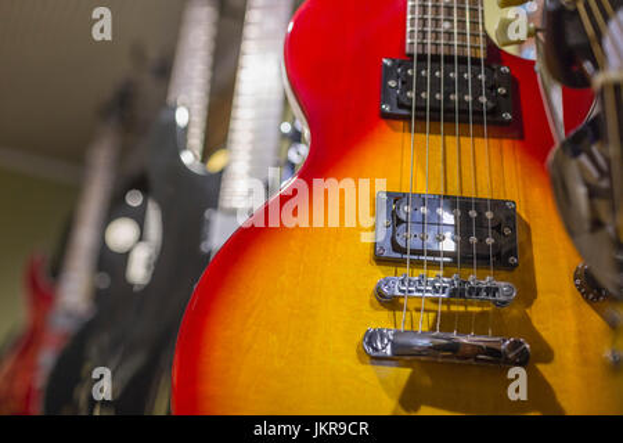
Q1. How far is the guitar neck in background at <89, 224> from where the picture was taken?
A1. It's about 140.5 cm away.

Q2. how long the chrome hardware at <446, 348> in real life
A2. Around 10.1 cm, longest side.

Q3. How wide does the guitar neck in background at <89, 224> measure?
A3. About 5.1 cm across.

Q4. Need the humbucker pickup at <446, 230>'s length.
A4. Around 9.3 cm, longest side.

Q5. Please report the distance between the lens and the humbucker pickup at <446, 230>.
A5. Maybe 54.7 cm.

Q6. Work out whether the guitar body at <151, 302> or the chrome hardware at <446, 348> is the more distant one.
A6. I think the guitar body.

